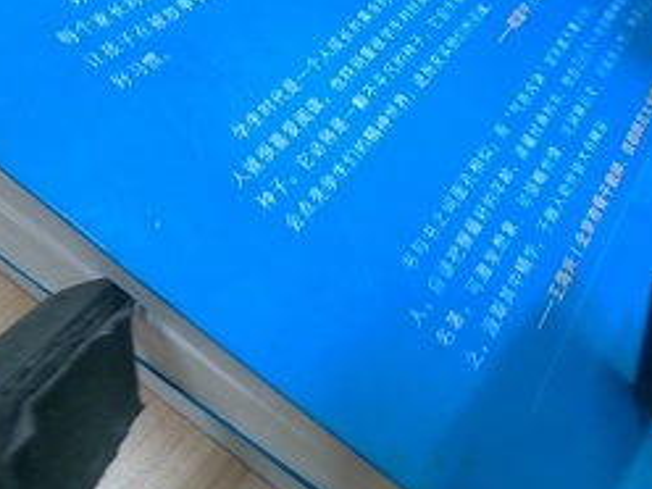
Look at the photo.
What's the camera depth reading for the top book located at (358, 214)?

11 cm

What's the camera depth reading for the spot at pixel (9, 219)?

10 cm

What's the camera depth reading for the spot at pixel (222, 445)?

17 cm

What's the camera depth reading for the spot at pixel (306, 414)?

9 cm

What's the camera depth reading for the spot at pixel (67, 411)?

7 cm

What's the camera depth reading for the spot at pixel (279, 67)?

12 cm

